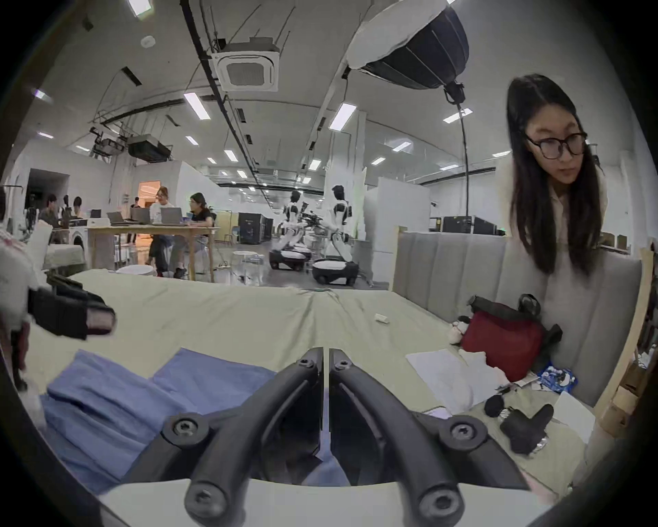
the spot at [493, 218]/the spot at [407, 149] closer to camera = the spot at [493, 218]
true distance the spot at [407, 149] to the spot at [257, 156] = 6.6 meters
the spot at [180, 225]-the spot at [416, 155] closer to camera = the spot at [180, 225]
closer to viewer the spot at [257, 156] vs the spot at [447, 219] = the spot at [447, 219]
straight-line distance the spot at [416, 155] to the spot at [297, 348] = 8.8 meters
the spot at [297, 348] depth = 0.5 meters
